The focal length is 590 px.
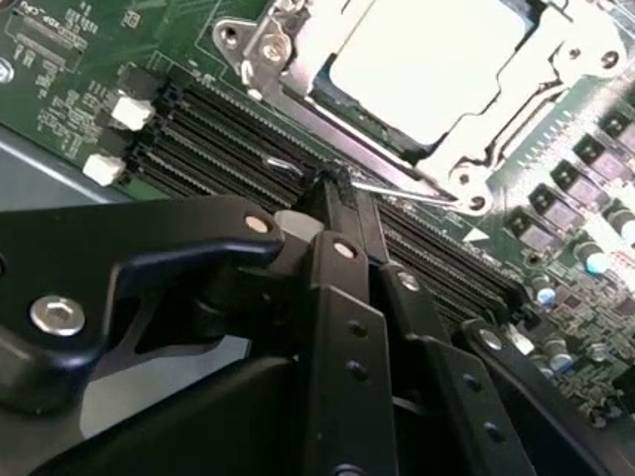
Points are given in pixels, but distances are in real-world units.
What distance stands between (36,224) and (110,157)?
92 millimetres

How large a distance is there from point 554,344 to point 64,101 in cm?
19.2

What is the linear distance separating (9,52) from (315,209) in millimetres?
103

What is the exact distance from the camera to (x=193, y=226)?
105 millimetres

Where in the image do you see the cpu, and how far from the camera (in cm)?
[428, 39], 16.2 cm

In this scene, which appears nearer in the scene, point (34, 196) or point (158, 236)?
point (158, 236)

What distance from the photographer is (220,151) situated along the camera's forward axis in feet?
0.599

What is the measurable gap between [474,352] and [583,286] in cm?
11.6

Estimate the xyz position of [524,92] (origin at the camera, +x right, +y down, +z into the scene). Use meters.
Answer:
(0.060, -0.042, 0.172)

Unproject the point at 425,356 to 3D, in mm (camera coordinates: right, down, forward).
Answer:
(18, 20, 101)

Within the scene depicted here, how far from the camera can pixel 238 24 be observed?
0.544ft

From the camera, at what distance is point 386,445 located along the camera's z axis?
0.243 feet

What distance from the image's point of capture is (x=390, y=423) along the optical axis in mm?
78

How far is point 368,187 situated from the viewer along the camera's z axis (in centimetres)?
19.0

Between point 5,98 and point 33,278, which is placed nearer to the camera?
point 33,278

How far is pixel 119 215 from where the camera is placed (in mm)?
97

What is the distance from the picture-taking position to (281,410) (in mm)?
81

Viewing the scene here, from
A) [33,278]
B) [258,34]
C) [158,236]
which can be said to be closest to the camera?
[33,278]
